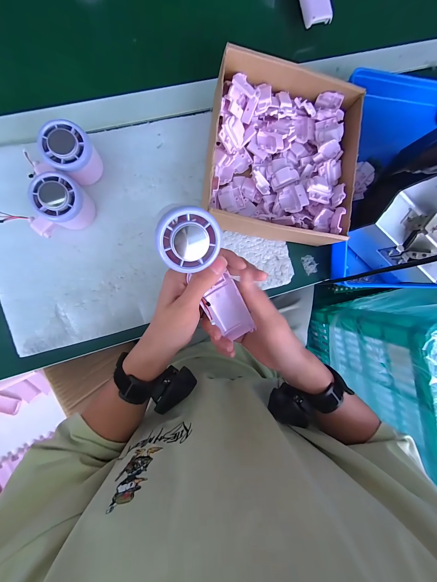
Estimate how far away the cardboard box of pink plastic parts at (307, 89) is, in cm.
33.1
